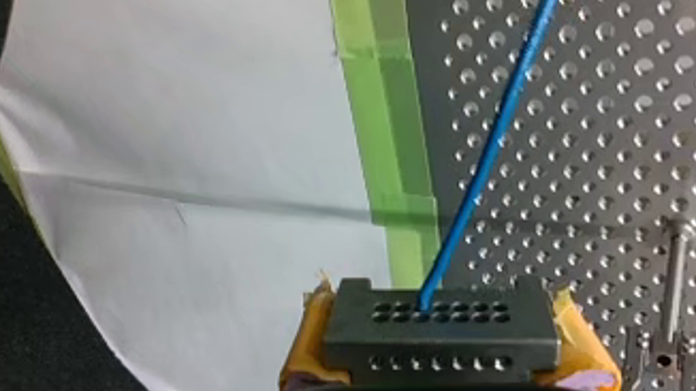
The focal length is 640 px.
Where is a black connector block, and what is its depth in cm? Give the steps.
Pixel: (443, 330)
Opposite edges: (324, 334), (555, 329)
Apparent span = √((555 − 324)² + (334 − 329)²) = 231 px
Actual span ≈ 4.1 cm
Distance = focal length × actual span ÷ apparent span = 640 × 4.1 ÷ 231 = 11.4 cm
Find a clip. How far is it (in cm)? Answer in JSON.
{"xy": [673, 308], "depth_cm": 30.8}
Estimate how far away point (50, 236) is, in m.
0.621
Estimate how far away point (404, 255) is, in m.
0.462
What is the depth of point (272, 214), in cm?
49.6
